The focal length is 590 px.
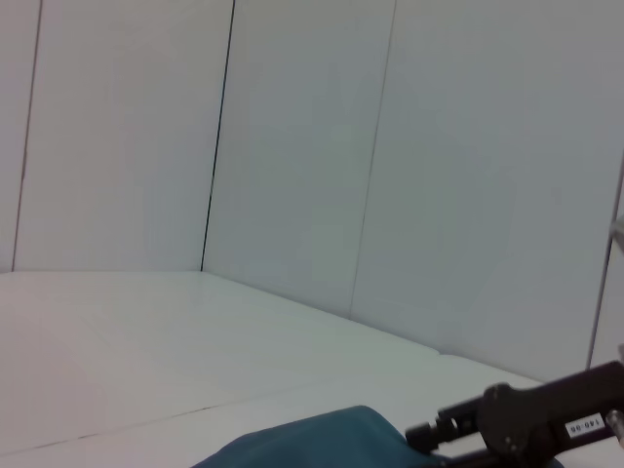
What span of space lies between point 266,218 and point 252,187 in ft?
0.248

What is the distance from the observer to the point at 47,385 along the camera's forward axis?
1.775 feet

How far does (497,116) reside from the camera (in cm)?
86.9

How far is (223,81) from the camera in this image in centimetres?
124.0

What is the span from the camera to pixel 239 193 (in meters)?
1.209

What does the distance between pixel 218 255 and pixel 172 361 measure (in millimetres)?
590

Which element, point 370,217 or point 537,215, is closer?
point 537,215

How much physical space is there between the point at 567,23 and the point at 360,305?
524mm

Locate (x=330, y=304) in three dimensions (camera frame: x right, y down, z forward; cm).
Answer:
(4.3, 11.9, 105.6)

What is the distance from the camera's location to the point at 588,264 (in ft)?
2.561

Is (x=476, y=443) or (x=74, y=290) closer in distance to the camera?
(x=476, y=443)

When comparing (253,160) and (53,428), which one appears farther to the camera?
(253,160)

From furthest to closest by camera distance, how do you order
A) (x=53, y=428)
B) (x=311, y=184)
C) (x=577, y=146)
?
(x=311, y=184)
(x=577, y=146)
(x=53, y=428)

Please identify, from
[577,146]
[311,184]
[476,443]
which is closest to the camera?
[476,443]

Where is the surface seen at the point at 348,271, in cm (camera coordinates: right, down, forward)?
(7.4, 5.9, 103.4)

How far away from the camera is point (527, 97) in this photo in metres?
0.842

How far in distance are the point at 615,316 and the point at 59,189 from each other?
0.867m

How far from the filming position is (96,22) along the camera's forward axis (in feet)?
3.334

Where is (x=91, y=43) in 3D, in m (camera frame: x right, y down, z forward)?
(-0.363, -0.330, 1.015)

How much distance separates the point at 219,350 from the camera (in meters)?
0.725

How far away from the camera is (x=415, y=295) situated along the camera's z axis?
94.5 centimetres

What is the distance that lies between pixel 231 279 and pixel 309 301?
0.680 ft

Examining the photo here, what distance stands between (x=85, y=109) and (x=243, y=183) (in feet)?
1.068
